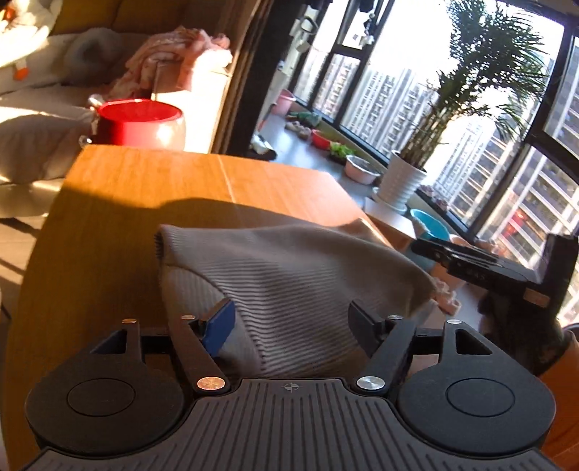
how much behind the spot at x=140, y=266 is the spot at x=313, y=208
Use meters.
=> 0.22 meters
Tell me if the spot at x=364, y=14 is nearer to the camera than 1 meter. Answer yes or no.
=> No
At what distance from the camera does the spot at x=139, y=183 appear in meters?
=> 0.35 meters
